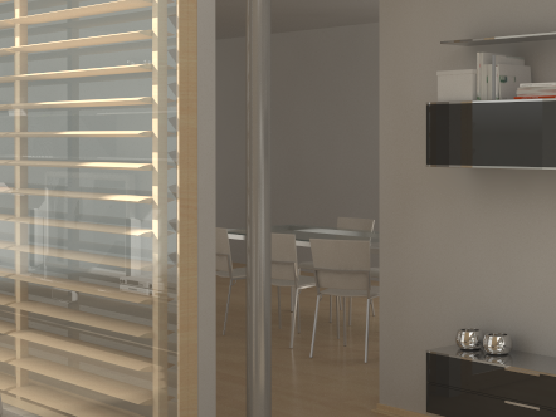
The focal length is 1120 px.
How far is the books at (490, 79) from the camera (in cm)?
528.3
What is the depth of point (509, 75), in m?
5.21
